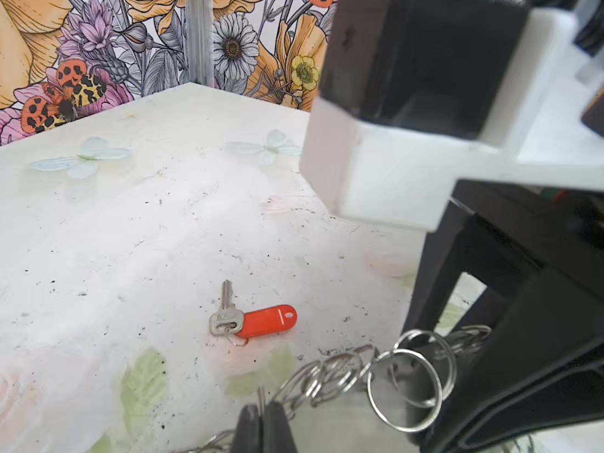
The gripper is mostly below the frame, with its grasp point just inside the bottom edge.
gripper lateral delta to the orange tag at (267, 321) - right by 0.6 cm
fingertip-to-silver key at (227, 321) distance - 18.2 cm
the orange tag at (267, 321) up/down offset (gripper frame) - down by 9.7 cm
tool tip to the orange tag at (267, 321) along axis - 14.8 cm
